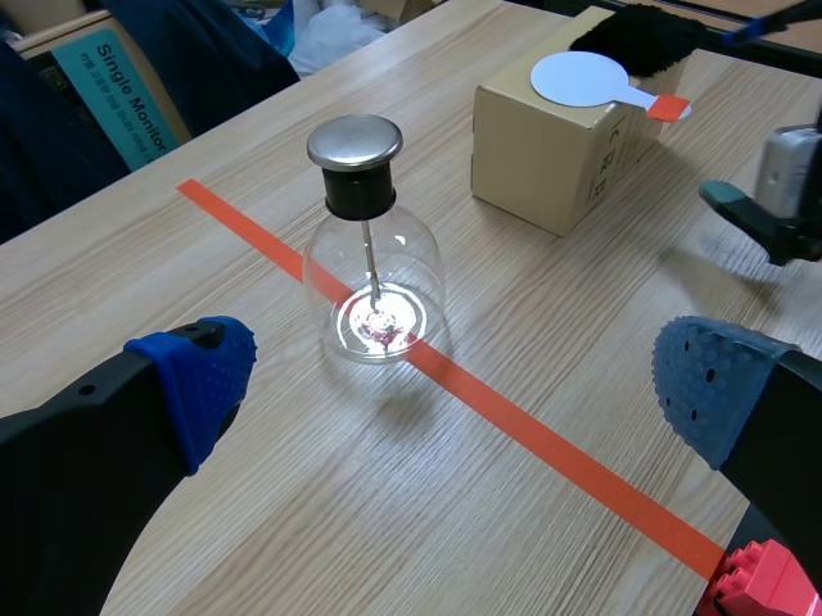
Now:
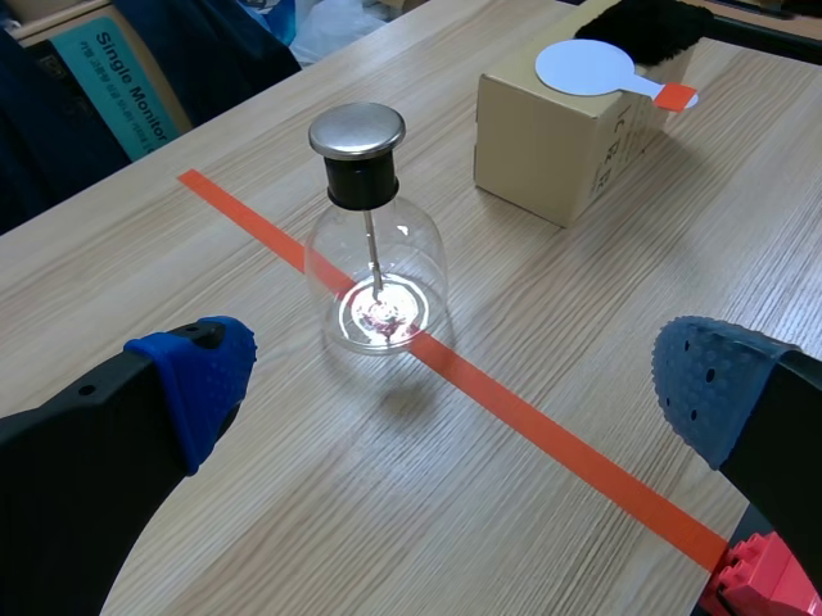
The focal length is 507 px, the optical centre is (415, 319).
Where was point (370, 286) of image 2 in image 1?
[368, 295]
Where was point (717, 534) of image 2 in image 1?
[714, 542]
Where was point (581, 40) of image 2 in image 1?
[575, 52]
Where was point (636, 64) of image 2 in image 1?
[630, 76]
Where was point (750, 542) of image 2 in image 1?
[747, 549]
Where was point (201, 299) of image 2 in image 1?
[199, 308]
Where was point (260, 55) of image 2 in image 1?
[258, 66]
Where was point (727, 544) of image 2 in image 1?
[724, 552]
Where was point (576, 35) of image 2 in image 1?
[570, 47]
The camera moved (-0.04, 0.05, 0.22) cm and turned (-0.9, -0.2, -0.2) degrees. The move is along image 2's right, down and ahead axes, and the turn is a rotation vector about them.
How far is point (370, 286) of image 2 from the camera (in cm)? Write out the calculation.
Same point in image 1: (368, 295)
Lens distortion: small
Without the rotation = (368, 295) rotated by (0.9, 0.2, 0.2) degrees = (370, 287)
Disparity in y = 287 - 286 = 1 px, too small to triangulate
Estimated depth ≈ 30.7 cm
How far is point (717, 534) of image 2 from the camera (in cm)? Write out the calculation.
Same point in image 1: (714, 542)
Lens distortion: small
Without the rotation = (714, 542) rotated by (0.9, 0.2, 0.2) degrees = (714, 534)
Disparity in x = 714 - 717 = -3 px, too small to triangulate
Estimated depth ≈ 27.0 cm
